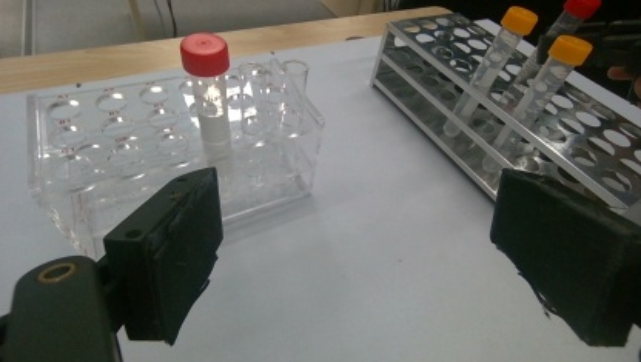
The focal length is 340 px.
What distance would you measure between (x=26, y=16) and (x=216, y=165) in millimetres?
2168

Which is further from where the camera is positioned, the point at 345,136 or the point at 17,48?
the point at 17,48

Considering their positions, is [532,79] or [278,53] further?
[278,53]

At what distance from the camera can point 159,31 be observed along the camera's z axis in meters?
1.669

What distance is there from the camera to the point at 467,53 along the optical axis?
30.0 centimetres

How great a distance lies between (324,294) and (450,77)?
203mm

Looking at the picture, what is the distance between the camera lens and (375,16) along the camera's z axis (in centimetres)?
55.4

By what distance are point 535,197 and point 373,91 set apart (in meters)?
0.308

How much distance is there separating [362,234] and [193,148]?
0.432 ft

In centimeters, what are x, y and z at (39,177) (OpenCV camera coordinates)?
(-13.2, -0.1, 15.6)

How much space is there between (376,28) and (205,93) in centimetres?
43.8

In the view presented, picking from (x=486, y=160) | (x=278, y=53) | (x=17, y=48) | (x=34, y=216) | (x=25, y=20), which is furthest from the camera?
(x=25, y=20)

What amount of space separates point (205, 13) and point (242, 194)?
203.2cm

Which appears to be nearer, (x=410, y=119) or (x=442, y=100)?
(x=442, y=100)

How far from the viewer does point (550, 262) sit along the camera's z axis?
0.076 m

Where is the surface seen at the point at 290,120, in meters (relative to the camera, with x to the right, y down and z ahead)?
(-0.019, -0.038, 0.211)

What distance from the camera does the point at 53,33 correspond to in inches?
62.55

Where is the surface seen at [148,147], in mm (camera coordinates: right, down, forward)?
(-92, -18, 180)

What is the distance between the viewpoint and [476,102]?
275 mm

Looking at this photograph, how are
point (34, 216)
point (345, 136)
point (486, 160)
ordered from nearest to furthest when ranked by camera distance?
point (34, 216), point (486, 160), point (345, 136)

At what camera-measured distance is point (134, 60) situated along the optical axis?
0.383 m

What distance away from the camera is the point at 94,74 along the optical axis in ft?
1.175

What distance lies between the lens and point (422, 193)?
282 millimetres
